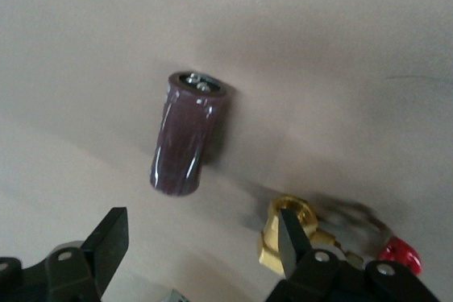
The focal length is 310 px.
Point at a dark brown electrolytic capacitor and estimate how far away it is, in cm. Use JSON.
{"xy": [197, 97], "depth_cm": 14.6}
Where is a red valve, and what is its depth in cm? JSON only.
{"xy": [397, 250], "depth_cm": 14.4}
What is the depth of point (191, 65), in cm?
16.9
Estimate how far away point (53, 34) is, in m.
0.185
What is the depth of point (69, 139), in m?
0.210
